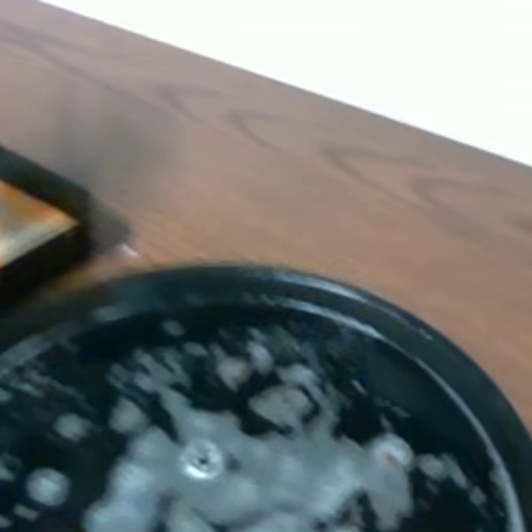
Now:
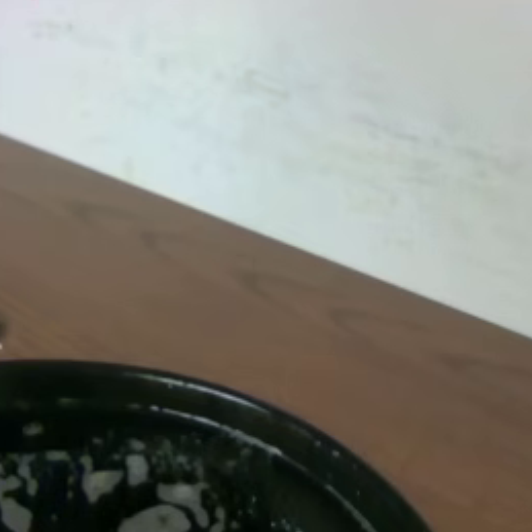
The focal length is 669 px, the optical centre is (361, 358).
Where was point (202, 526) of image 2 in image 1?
[317, 400]
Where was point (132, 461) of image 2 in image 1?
[254, 348]
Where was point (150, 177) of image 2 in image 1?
[229, 50]
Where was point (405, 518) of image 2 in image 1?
[485, 388]
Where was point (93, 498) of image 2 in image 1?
[232, 385]
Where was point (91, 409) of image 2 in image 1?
[215, 305]
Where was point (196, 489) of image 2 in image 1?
[309, 369]
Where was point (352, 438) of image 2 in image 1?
[437, 313]
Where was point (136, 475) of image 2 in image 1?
[260, 361]
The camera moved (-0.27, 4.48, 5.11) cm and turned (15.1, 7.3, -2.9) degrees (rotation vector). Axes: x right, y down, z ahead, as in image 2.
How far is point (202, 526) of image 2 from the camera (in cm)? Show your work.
In image 1: (317, 400)
Lens distortion: small
Without the rotation = (317, 400) rotated by (-15.1, -7.3, 2.9) degrees = (218, 582)
Parallax in y = 582 - 526 = 56 px
Pixels from centre = 582 - 358 = 224 px
Depth = (focal length * move down - pixels from centre * move ahead) / parallax = (669 * 4.48 - 224 * 5.11) / 56 = (2997.12 - 1144.64) / 56 = 1852.48 / 56 = 33.1 cm
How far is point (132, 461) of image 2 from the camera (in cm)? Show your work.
In image 1: (254, 348)
Lens distortion: small
Without the rotation = (254, 348) rotated by (-15.1, -7.3, 2.9) degrees = (155, 522)
Parallax in y = 522 - 461 = 61 px
Pixels from centre = 522 - 358 = 164 px
Depth = (focal length * move down - pixels from centre * move ahead) / parallax = (669 * 4.48 - 164 * 5.11) / 61 = (2997.12 - 838.04) / 61 = 2159.08 / 61 = 35.4 cm
